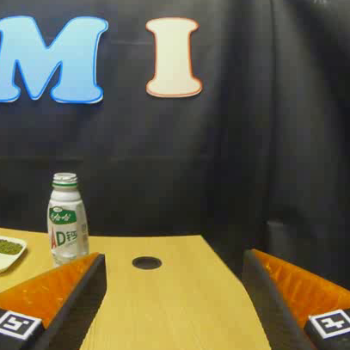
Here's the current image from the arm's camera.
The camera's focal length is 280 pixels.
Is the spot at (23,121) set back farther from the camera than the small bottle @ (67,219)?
yes
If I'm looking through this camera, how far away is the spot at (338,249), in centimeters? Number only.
55.8
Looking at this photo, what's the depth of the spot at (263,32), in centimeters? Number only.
77.1
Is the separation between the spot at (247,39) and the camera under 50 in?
yes
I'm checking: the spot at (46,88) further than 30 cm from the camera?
yes
